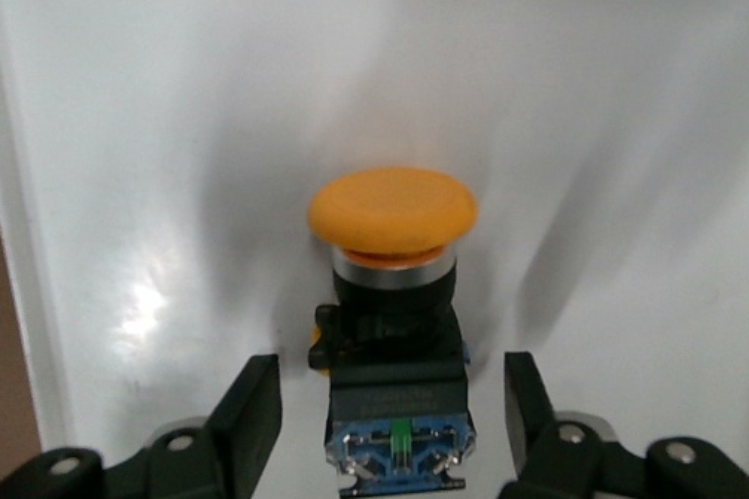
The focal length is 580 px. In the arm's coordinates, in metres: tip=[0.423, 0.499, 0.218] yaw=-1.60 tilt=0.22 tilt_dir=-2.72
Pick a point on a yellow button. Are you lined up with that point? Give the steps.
Yellow button: pixel (398, 213)
Going straight down, the gripper lands at: (391, 377)
Gap right in the picture ≈ 0.002 m
Gap up in the picture ≈ 0.056 m
Picture right, in the arm's axes = (cos(yaw), sin(yaw)) = (cos(-1.60), sin(-1.60)) = (-0.029, -1.000)
Picture up, in the arm's axes = (-sin(yaw), cos(yaw)) = (1.000, -0.029)
Move = gap right × picture right + gap up × picture up = 0.002 × (-0.029, -1.000) + 0.056 × (1.000, -0.029) = (0.056, -0.004) m
Goal = tip + move = (0.423, 0.499) + (0.056, -0.004) = (0.479, 0.495) m
Length of the move = √(0.056² + (-0.004)²) = 0.056 m
Lined up (within 0.02 m)? 0.056 ≥ 0.02, so no
